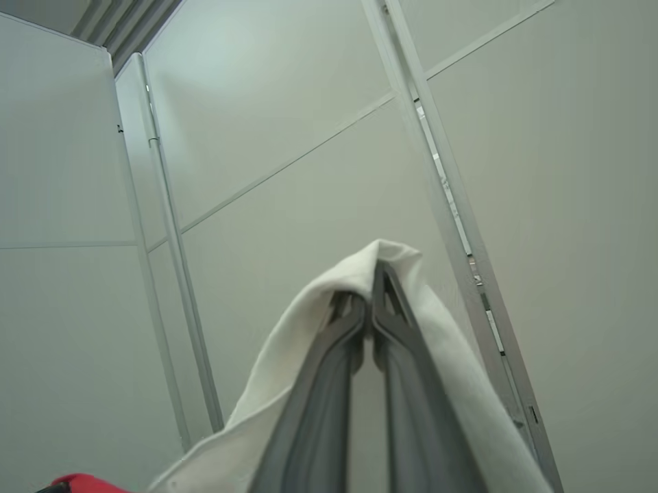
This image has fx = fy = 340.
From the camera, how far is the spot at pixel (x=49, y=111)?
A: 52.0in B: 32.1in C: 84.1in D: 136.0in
B
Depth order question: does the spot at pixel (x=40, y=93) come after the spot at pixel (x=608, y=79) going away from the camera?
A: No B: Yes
B
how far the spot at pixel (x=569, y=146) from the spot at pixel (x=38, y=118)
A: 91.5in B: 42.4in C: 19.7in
B
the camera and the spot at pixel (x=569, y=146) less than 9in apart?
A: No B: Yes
A
